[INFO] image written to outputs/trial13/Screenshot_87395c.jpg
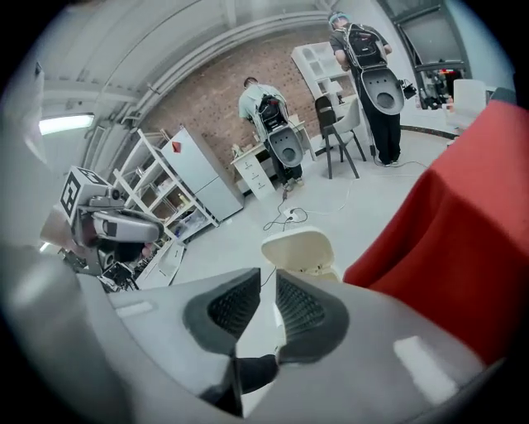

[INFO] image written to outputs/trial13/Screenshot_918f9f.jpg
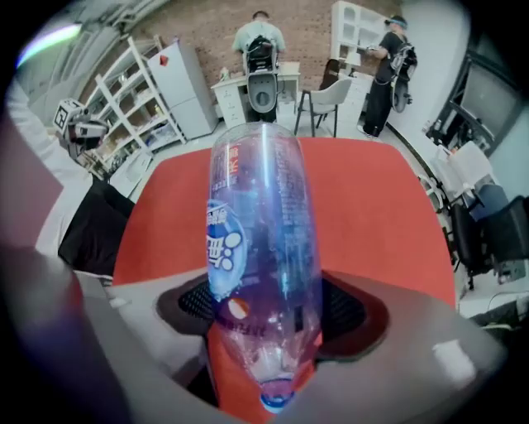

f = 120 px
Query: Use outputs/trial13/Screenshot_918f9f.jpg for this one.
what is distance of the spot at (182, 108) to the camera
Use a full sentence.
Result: The distance between the lens and the spot at (182, 108) is 1.39 metres.
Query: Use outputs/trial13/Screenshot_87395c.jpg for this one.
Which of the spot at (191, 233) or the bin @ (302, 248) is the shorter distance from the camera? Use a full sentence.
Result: Checking the spot at (191, 233) against the bin @ (302, 248), the one with less depth is the bin @ (302, 248).
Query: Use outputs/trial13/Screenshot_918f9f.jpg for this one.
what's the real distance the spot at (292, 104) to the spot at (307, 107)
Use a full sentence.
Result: Taking depth into account, the spot at (292, 104) and the spot at (307, 107) are 0.70 metres apart.
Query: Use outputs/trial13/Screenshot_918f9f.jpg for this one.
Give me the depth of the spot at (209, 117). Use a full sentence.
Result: The range from the camera to the spot at (209, 117) is 1.73 metres.
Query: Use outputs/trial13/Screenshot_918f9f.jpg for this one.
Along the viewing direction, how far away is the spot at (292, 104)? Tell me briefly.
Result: The depth of the spot at (292, 104) is 1.60 metres.
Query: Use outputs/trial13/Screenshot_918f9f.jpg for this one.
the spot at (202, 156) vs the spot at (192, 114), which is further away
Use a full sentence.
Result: For the spot at (202, 156) versus the spot at (192, 114), the deeper object is the spot at (192, 114).
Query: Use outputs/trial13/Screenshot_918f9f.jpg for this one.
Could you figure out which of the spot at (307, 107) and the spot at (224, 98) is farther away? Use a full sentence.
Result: When the spot at (307, 107) and the spot at (224, 98) are compared by camera distance, the farther is the spot at (224, 98).
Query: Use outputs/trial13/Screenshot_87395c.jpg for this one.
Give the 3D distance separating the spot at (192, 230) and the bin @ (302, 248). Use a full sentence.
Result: Measured in 3D, the distance from the spot at (192, 230) to the bin @ (302, 248) is 2.35 metres.
